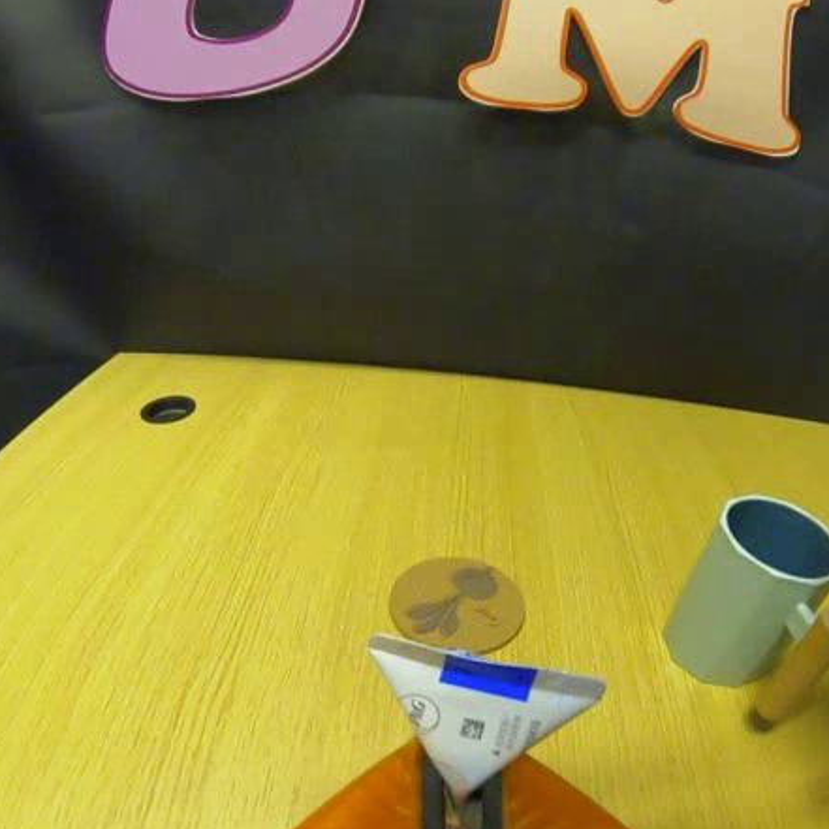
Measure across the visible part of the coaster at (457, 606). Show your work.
Actual size ≈ 8.2 cm
Opposite edges: (390, 595), (525, 612)
Size in pixels = √((525 − 390)² + (612 − 595)²) = 136 px
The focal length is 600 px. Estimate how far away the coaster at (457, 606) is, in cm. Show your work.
Distance from the camera = focal length × actual size ÷ size in pixels = 600 × 8.2 ÷ 136 = 36.2 cm
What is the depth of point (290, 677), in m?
0.30
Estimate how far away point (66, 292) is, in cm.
50.4
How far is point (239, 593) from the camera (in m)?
0.34
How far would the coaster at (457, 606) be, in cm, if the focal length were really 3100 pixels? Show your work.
Distance from the camera = focal length × actual size ÷ size in pixels = 3100 × 8.2 ÷ 136 = 186.9 cm
